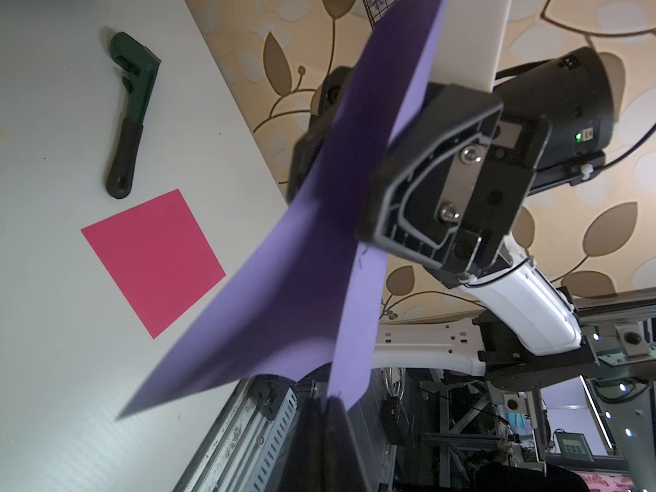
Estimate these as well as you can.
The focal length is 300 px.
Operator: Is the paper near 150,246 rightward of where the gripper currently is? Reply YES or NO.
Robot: NO
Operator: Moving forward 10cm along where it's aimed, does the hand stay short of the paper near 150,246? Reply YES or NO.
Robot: YES
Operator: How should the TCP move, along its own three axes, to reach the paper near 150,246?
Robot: left by 22.8cm, down by 9.6cm, forward by 29.3cm
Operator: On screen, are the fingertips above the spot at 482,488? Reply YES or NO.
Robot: YES
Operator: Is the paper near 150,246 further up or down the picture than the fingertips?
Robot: up
